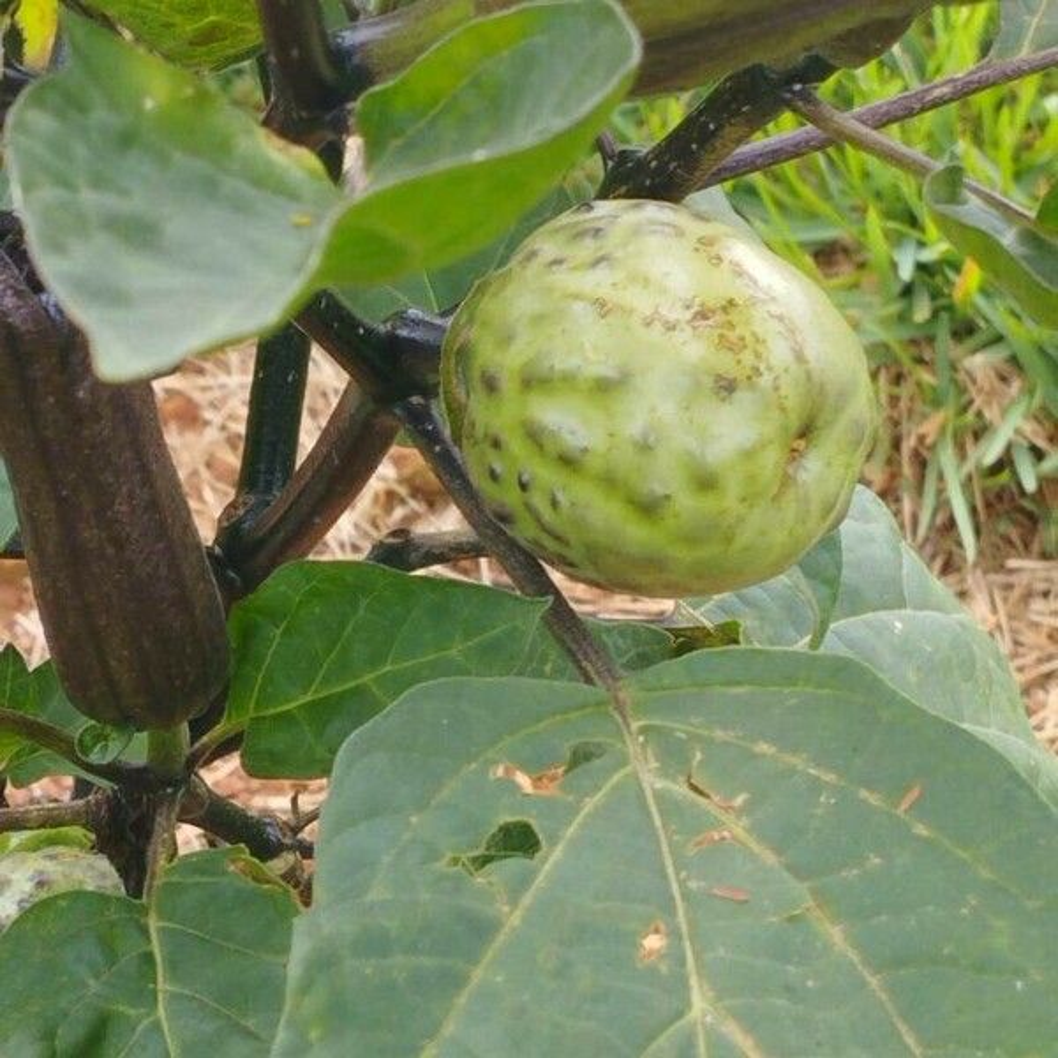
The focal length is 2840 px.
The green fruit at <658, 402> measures 39 millimeters across.
